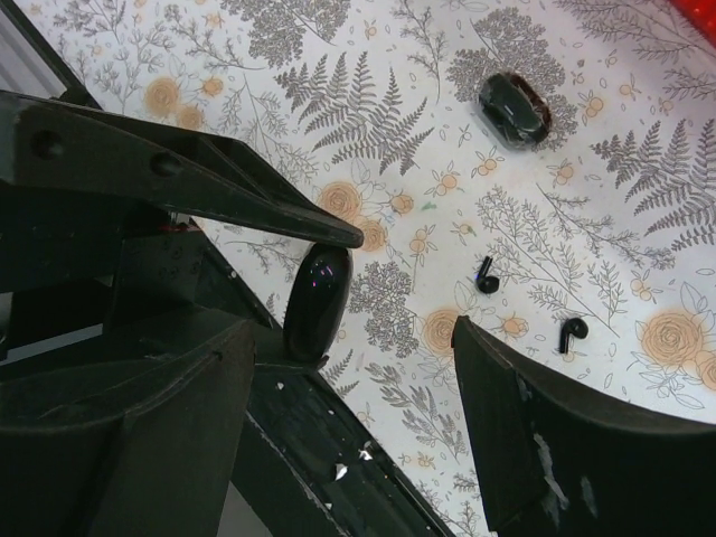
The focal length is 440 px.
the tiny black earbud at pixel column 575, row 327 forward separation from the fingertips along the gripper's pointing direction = 10.7 cm.
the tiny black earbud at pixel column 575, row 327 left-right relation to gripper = Right.
